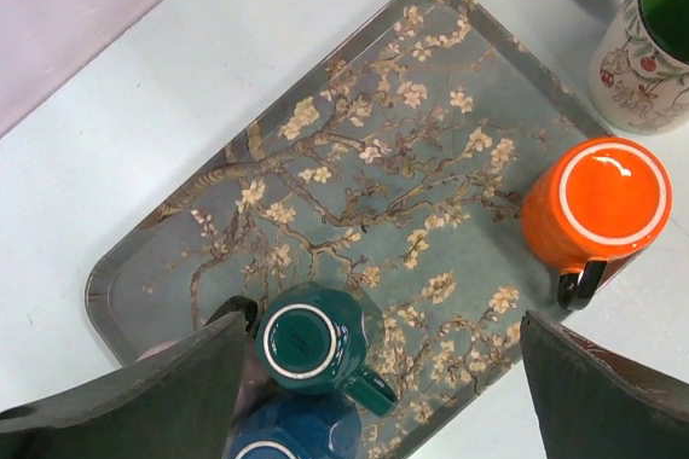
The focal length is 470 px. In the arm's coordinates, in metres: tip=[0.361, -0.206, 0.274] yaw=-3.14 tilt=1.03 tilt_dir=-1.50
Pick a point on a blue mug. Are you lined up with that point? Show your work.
Blue mug: pixel (294, 449)
Where the gripper would land, going straight down: (423, 331)
Offset right in the image ~ -0.075 m
Offset up in the image ~ -0.074 m
Image right, in the arm's axes = (cos(yaw), sin(yaw)) = (cos(-3.14), sin(-3.14)) = (-1.000, -0.002)
Image up, in the arm's axes = (-sin(yaw), cos(yaw)) = (0.002, -1.000)
Move = offset right * image right + offset up * image up = -0.075 * (-1.000, -0.002) + (-0.074) * (0.002, -1.000) = (0.075, 0.074) m
Target = tip + move = (0.361, -0.206) + (0.075, 0.074) = (0.436, -0.132) m
Length of the move = sqrt(0.075**2 + 0.074**2) = 0.105 m
Lined up (within 0.02 m)? 0.105 >= 0.02, so no
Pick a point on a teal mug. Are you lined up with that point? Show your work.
Teal mug: pixel (318, 332)
Where the gripper would land, going straight down: (423, 331)
Offset right in the image ~ -0.059 m
Offset up in the image ~ -0.002 m
Image right, in the arm's axes = (cos(yaw), sin(yaw)) = (cos(-3.14), sin(-3.14)) = (-1.000, -0.002)
Image up, in the arm's axes = (-sin(yaw), cos(yaw)) = (0.002, -1.000)
Move = offset right * image right + offset up * image up = -0.059 * (-1.000, -0.002) + (-0.002) * (0.002, -1.000) = (0.059, 0.002) m
Target = tip + move = (0.361, -0.206) + (0.059, 0.002) = (0.420, -0.204) m
Length of the move = sqrt(0.059**2 + 0.002**2) = 0.059 m
Lined up (within 0.02 m)? 0.059 >= 0.02, so no
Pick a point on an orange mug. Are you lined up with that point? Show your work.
Orange mug: pixel (597, 208)
Where the gripper would land, going straight down: (423, 331)
Offset right in the image ~ 0.123 m
Offset up in the image ~ 0.080 m
Image right, in the arm's axes = (cos(yaw), sin(yaw)) = (cos(-3.14), sin(-3.14)) = (-1.000, -0.002)
Image up, in the arm's axes = (-sin(yaw), cos(yaw)) = (0.002, -1.000)
Move = offset right * image right + offset up * image up = 0.123 * (-1.000, -0.002) + 0.080 * (0.002, -1.000) = (-0.123, -0.080) m
Target = tip + move = (0.361, -0.206) + (-0.123, -0.080) = (0.238, -0.286) m
Length of the move = sqrt((-0.123)**2 + (-0.080)**2) = 0.147 m
Lined up (within 0.02 m)? 0.147 >= 0.02, so no
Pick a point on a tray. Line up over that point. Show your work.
Tray: pixel (380, 179)
Where the gripper would land, going straight down: (423, 331)
Offset right in the image ~ -0.035 m
Offset up in the image ~ 0.133 m
Image right, in the arm's axes = (cos(yaw), sin(yaw)) = (cos(-3.14), sin(-3.14)) = (-1.000, -0.002)
Image up, in the arm's axes = (-sin(yaw), cos(yaw)) = (0.002, -1.000)
Move = offset right * image right + offset up * image up = -0.035 * (-1.000, -0.002) + 0.133 * (0.002, -1.000) = (0.035, -0.133) m
Target = tip + move = (0.361, -0.206) + (0.035, -0.133) = (0.396, -0.339) m
Length of the move = sqrt(0.035**2 + (-0.133)**2) = 0.138 m
Lined up to begin with (within 0.02 m)? 0.138 >= 0.02, so no
